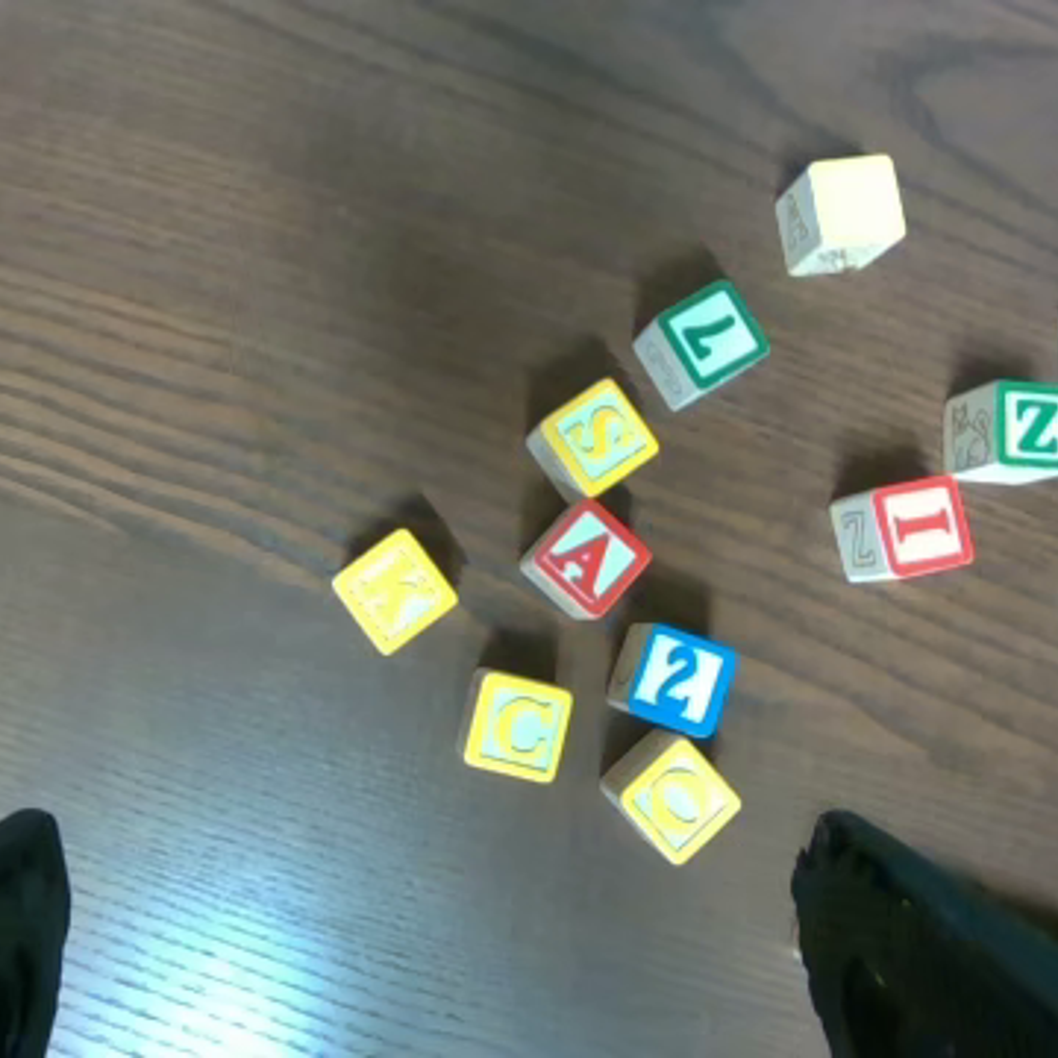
### Which edge should a side-to-side scan start from, right or left, if the yellow cube at (395, 589) is meant to come after the block at (839, 207)?
Right.

### To look directly at the block at (839, 207), should a person sharing the camera's viewpoint turn right or left?
Right.

